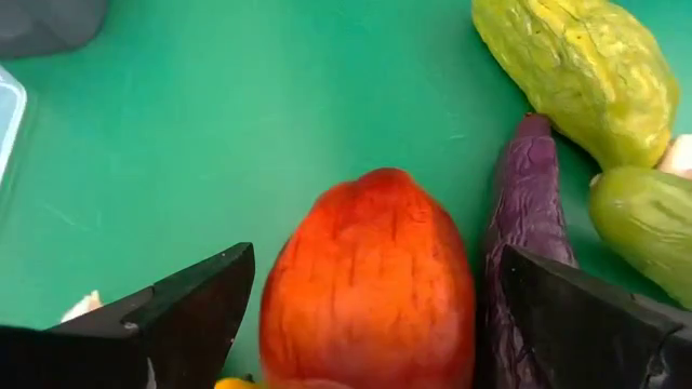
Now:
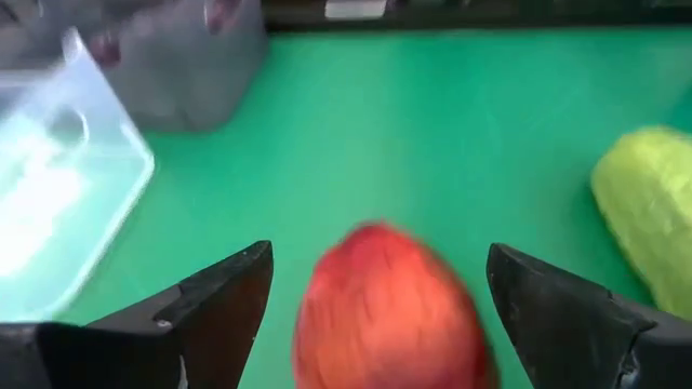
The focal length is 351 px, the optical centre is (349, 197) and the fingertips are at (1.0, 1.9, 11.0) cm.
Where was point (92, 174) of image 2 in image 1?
out of view
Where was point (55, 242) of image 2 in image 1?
out of view
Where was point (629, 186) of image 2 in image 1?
[498, 5]
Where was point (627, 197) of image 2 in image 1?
[500, 10]
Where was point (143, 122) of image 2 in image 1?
out of view
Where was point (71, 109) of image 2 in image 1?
out of view
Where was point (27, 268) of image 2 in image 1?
out of view
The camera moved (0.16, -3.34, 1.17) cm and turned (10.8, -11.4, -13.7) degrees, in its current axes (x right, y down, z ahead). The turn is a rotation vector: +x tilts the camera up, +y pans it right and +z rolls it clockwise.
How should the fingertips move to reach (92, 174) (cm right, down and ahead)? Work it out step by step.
In image 1: out of view, so can't triangulate
Depth ≈ 18.4 cm
Right of the camera = (x - centre x) · depth / focal length = (92 - 349) · 18.4 / 351 = -13.5 cm
Down from the camera = (y - centre y) · depth / focal length = (174 - 197) · 18.4 / 351 = -1.2 cm
From the fingertips = (right, down, depth) - fingertips = (-13.5, -1.2, 18.4) - (1.0, 1.9, 11.0) = (-14.5, -3.1, 7.4) cm
Between the fingers? no
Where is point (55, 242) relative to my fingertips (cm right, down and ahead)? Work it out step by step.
In image 1: out of view, so can't triangulate
Depth ≈ 16.7 cm
Right of the camera ≈ -14.2 cm
Down from the camera ≈ 2.2 cm
From the fingertips = (right, down, depth) - fingertips = (-14.2, 2.2, 16.7) - (1.0, 1.9, 11.0) = (-15.2, 0.3, 5.7) cm
Between the fingers? no
